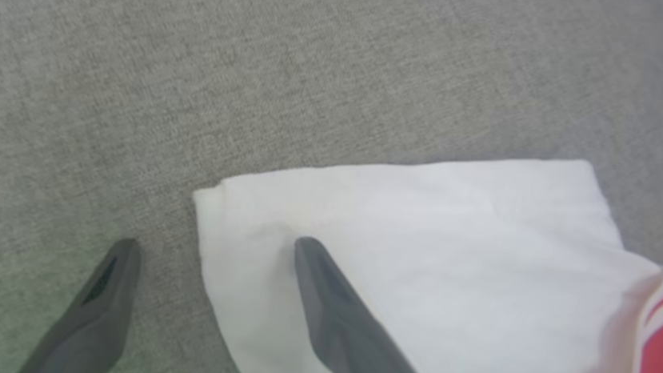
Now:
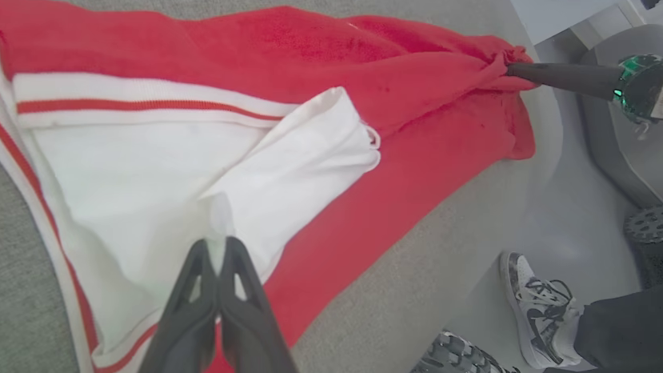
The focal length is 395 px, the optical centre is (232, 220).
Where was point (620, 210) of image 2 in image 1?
out of view
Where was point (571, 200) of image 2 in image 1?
out of view
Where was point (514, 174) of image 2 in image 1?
out of view
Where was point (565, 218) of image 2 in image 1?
out of view
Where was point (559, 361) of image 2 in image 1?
out of view
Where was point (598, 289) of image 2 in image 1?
out of view
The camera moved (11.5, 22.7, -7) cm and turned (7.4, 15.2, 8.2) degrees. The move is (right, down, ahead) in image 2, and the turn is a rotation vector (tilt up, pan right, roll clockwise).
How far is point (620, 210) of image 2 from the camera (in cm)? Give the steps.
Same point in image 1: out of view, so can't triangulate
Estimated depth ~ 172.7 cm
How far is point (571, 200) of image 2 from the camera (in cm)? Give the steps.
Same point in image 1: out of view, so can't triangulate
Estimated depth ~ 152.2 cm
